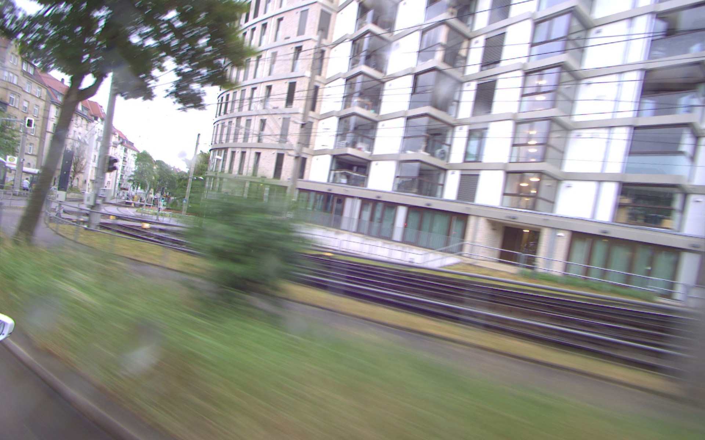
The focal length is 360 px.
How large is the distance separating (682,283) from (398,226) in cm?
1440

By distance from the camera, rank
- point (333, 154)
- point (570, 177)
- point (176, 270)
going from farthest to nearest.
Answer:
point (333, 154), point (570, 177), point (176, 270)

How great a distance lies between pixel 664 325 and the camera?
9379 millimetres

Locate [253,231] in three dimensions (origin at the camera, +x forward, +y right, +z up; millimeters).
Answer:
(3080, -857, -14)

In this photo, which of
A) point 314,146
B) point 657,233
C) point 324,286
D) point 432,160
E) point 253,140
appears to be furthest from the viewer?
point 253,140

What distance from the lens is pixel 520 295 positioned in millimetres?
11995

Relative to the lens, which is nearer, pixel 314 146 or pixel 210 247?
pixel 210 247

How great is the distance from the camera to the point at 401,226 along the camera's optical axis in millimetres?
23568

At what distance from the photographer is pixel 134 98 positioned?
968cm

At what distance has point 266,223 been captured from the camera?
3.34 metres

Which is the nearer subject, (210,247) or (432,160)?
(210,247)

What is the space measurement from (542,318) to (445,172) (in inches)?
673

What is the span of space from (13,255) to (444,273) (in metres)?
14.4

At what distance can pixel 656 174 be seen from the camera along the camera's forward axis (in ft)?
58.5

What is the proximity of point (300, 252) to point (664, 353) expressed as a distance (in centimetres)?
704

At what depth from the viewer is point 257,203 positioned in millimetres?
3548

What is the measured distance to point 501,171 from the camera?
2138cm

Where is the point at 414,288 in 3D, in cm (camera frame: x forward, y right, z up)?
(1038, 172, -161)

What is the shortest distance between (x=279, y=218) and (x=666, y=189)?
23173 millimetres

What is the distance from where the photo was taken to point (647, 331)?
8.36m

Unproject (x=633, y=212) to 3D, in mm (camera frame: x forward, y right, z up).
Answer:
(20072, 15500, 917)

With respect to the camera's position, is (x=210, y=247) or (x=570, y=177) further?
(x=570, y=177)

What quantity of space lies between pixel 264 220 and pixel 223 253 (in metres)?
0.63
